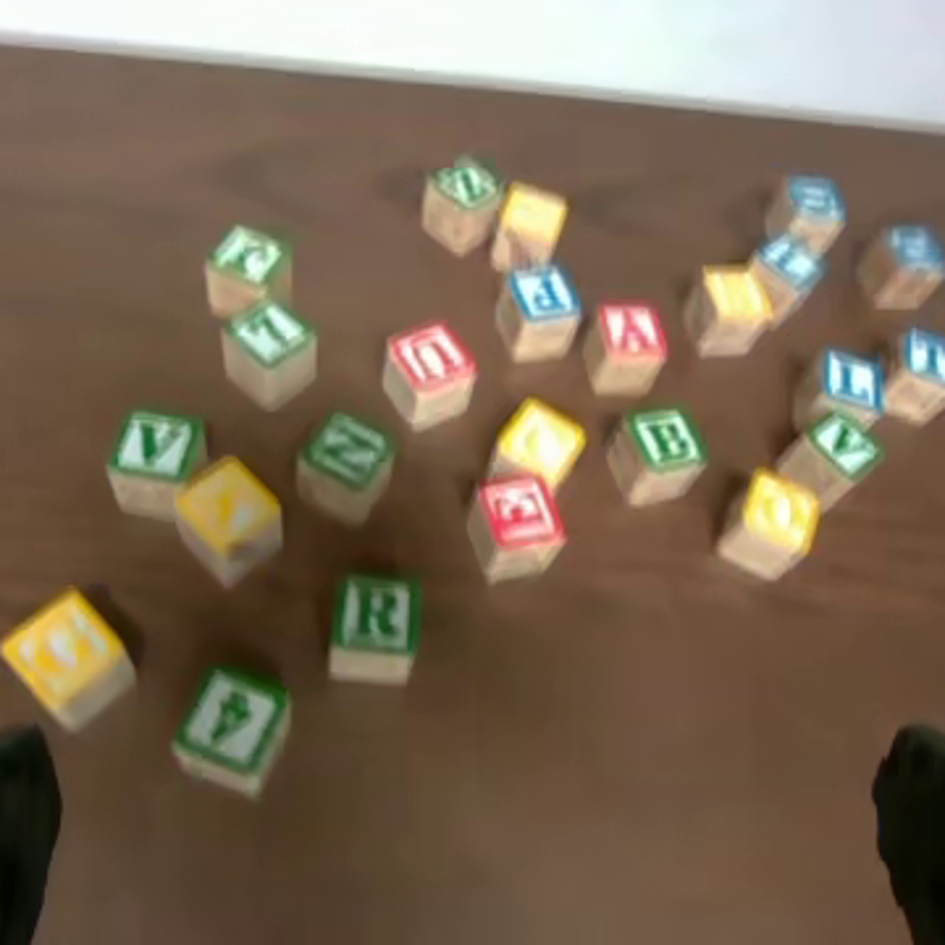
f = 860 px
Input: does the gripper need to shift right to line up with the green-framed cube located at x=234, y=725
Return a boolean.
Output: False
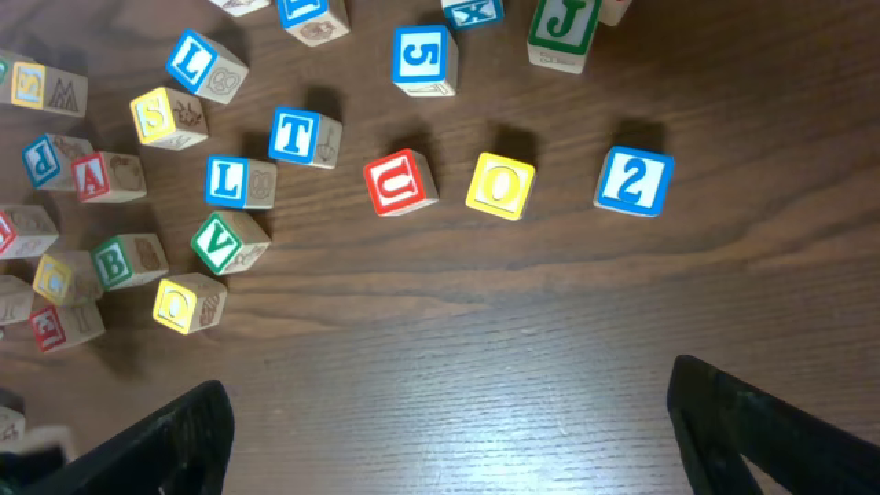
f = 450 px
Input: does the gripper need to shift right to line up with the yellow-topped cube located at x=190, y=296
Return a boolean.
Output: False
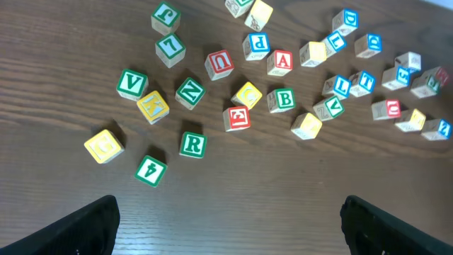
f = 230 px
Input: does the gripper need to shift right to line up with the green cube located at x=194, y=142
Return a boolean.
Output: False
